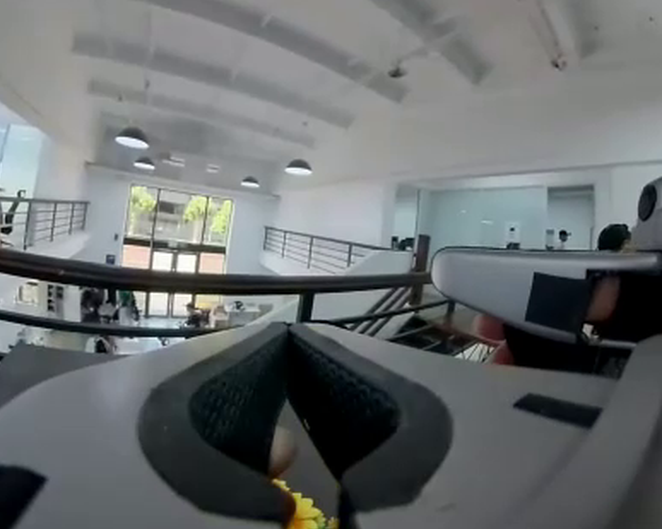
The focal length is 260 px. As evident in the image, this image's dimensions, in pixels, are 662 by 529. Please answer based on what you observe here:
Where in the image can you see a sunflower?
(300, 519)

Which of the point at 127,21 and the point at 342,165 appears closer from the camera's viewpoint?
the point at 127,21

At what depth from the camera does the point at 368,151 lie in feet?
15.964

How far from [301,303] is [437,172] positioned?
357.4 centimetres

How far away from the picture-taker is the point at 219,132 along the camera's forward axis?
16.882ft

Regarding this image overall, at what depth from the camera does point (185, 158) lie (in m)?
5.601

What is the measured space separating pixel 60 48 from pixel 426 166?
605.1 centimetres

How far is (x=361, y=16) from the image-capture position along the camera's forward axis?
2115 millimetres

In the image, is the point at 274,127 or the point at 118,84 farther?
the point at 274,127

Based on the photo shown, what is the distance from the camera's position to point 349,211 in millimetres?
5482

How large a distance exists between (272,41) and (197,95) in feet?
7.388

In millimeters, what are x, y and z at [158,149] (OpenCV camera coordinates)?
(-4325, -2727, 5119)

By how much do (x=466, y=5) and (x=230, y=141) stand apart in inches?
220.53

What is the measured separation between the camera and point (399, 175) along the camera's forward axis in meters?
4.379

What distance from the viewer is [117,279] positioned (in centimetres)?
69.4

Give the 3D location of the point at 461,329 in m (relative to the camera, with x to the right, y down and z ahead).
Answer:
(0.919, 0.484, 1.842)

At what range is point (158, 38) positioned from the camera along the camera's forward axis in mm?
2203

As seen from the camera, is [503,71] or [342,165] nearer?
[503,71]
